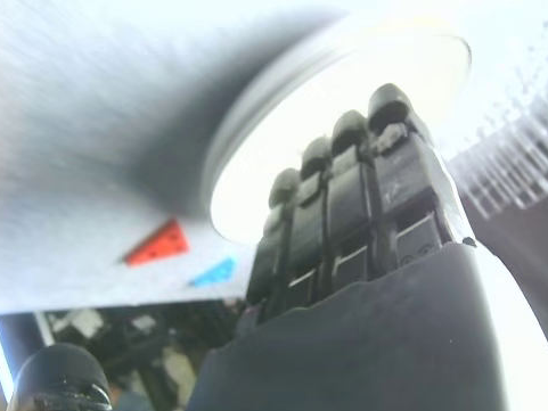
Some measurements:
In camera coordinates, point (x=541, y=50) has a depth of 0.367 metres.
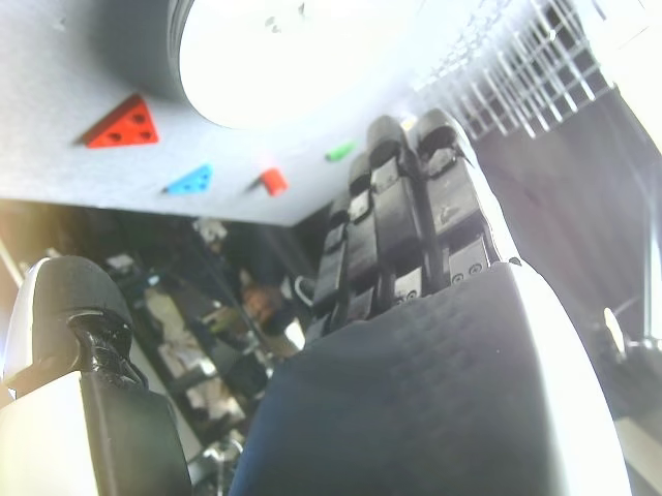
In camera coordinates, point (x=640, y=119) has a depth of 0.455 metres.
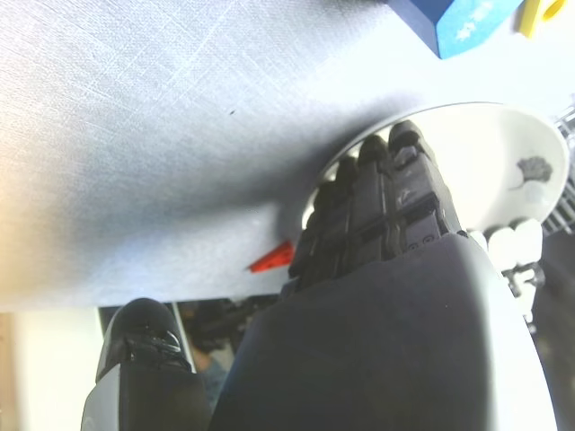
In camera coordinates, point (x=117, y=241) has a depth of 0.161 metres.
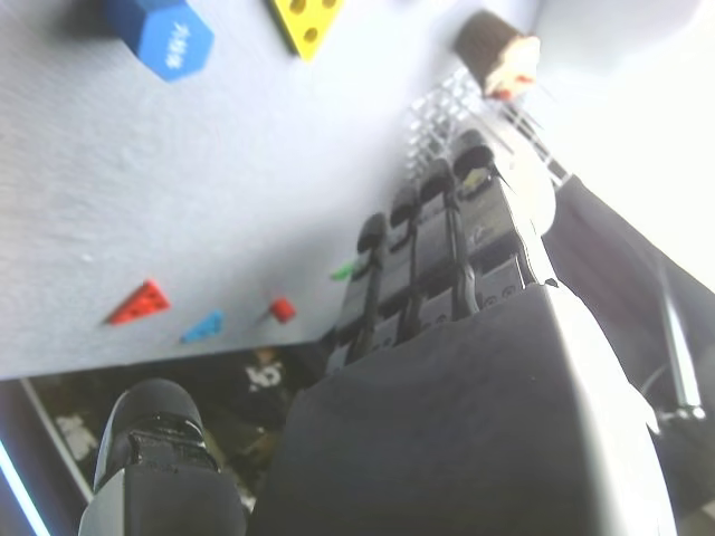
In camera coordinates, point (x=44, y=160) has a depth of 0.177 metres.
